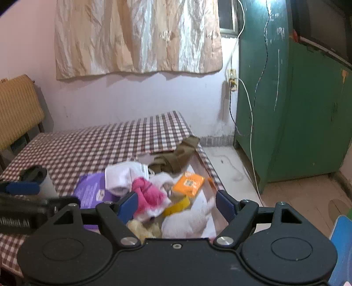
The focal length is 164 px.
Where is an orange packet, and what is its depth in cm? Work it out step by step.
Position in the image: (189, 182)
Endpoints: (178, 179), (199, 189)
Span in the image = √((199 - 178)² + (189 - 179)²) = 23 px
Real span ≈ 5.3 cm
Depth = focal length × real span / span in the image = 164 × 5.3 / 23 = 37.8 cm
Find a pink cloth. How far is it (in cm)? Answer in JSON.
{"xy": [147, 194], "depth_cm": 29.3}
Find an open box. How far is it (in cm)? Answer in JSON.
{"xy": [199, 162], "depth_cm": 44.3}
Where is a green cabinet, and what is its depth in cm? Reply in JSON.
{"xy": [297, 110], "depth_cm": 60.2}
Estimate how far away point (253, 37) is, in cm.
71.0
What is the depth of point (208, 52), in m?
0.99
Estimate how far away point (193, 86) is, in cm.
113.8
